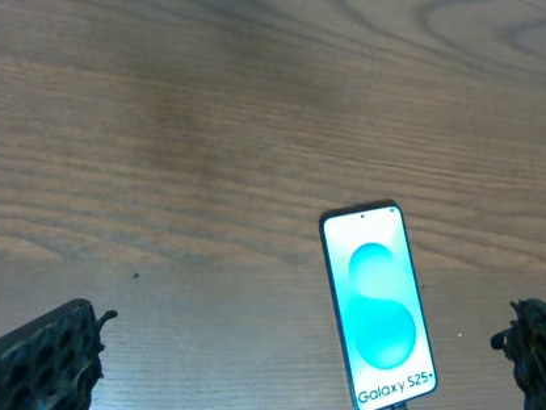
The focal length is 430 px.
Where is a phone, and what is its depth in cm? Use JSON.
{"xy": [386, 348], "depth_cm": 34.3}
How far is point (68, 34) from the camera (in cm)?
32.4
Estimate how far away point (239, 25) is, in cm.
36.7
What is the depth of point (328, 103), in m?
0.38
